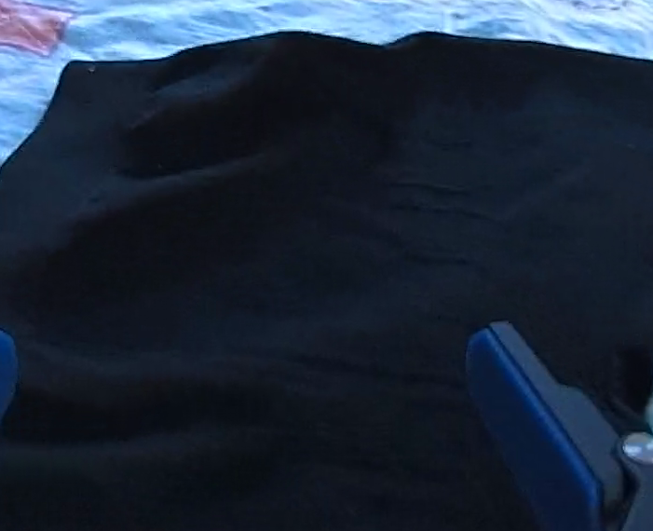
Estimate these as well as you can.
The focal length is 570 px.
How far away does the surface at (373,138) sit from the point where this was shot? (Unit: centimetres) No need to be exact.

21

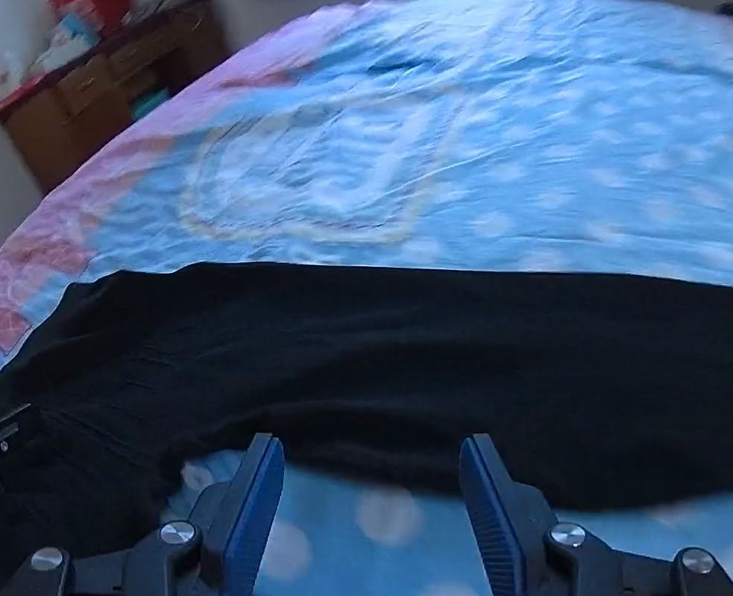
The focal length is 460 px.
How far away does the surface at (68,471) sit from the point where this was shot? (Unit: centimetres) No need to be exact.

24

